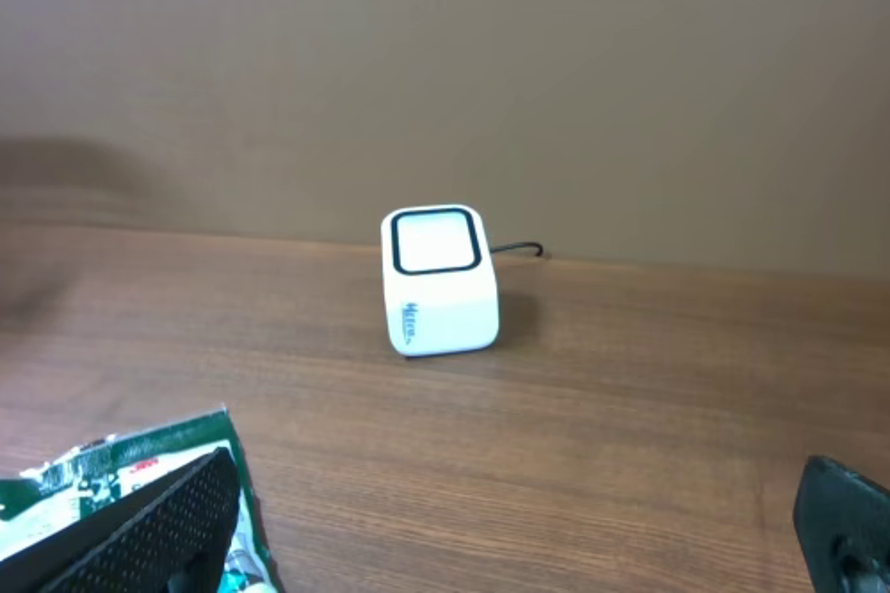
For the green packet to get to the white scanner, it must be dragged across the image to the right.
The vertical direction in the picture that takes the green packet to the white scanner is up.
